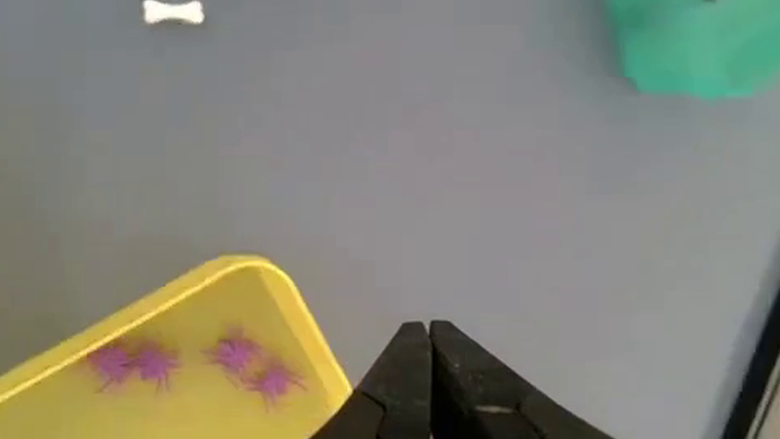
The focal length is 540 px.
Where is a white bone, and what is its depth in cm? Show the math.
Position in the image: (158, 12)
Edges: (143, 11), (202, 11)
Apparent size = 202 - 143 = 59 px
True size ≈ 2.5 cm
Depth = focal length × true size / apparent size = 540 × 2.5 / 59 = 22.9 cm
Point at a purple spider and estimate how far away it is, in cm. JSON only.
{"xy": [271, 382], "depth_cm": 28.6}
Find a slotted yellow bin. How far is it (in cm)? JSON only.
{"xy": [202, 375], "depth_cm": 27.4}
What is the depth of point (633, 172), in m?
0.35
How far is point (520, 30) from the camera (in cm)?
30.1
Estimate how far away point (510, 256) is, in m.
0.33
